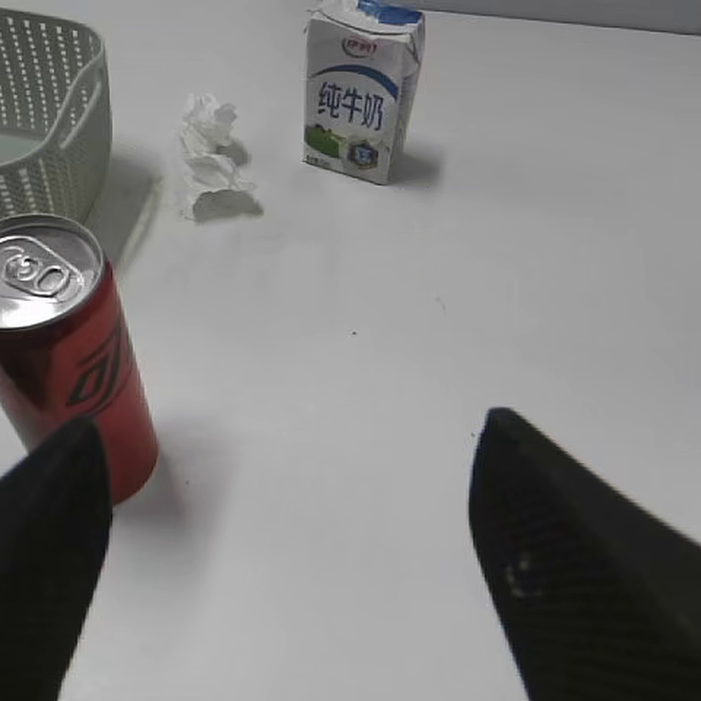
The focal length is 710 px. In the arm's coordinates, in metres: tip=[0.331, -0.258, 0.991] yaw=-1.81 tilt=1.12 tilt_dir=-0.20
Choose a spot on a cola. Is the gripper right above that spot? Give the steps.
Cola: pixel (53, 352)
Going straight down, the gripper lands: below the picture
Gap right in the picture ≈ -0.087 m
Gap up in the picture ≈ 0.093 m
Picture right, in the arm's axes = (cos(yaw), sin(yaw)) = (cos(-1.81), sin(-1.81)) = (-0.237, -0.972)
Picture up, in the arm's axes = (-sin(yaw), cos(yaw)) = (0.972, -0.237)
Move = gap right * picture right + gap up * picture up = -0.087 * (-0.237, -0.972) + 0.093 * (0.972, -0.237) = (0.111, 0.063) m
Target = tip + move = (0.331, -0.258) + (0.111, 0.063) = (0.442, -0.195) m
Length of the move = sqrt(0.111^2 + 0.063^2) = 0.128 m
Lined up (within 0.02 m)? 0.128 >= 0.02, so no
